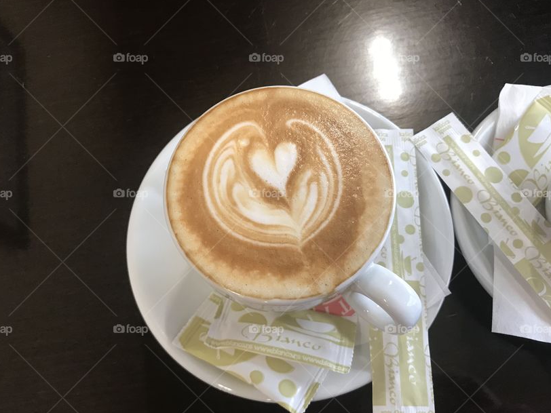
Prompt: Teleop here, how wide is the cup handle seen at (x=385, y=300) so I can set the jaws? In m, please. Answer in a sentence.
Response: For the cup handle seen at (x=385, y=300), the width is 0.023 m.

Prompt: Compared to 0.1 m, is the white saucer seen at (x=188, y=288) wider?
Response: Yes

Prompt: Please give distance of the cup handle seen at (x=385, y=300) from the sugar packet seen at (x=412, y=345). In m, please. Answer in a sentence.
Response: A string stretched from the cup handle seen at (x=385, y=300) to the sugar packet seen at (x=412, y=345) would measure 0.046 m.

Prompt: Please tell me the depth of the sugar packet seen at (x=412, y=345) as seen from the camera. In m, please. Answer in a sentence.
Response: From the lens, the sugar packet seen at (x=412, y=345) is about 0.251 m away.

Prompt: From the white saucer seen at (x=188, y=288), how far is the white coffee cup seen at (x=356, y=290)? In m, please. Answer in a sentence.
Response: The actual distance between the white saucer seen at (x=188, y=288) and the white coffee cup seen at (x=356, y=290) is close to 0.084 m.

